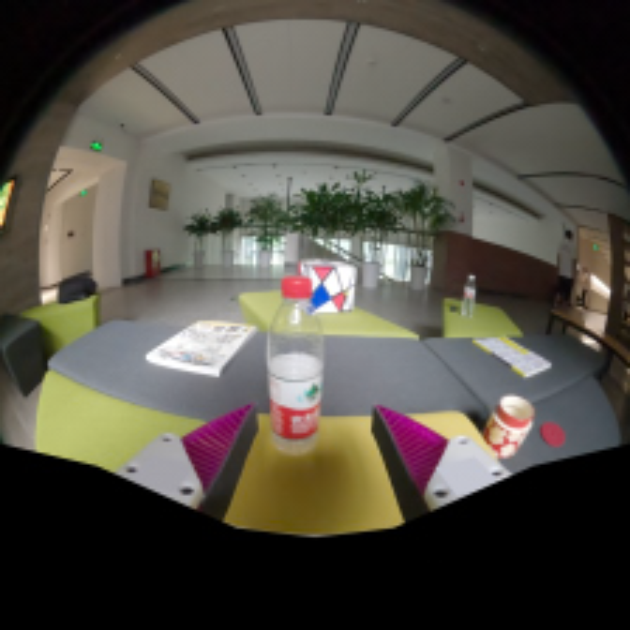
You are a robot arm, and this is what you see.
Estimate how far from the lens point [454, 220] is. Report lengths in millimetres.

Its depth is about 3699 mm.

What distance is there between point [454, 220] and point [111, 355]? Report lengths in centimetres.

Just about 480 cm.

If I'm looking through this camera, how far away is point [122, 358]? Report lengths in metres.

Depth: 0.54 m.

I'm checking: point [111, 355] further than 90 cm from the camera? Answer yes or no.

No

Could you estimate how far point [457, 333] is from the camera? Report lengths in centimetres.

Close to 93 cm.

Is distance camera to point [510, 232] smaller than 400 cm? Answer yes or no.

No

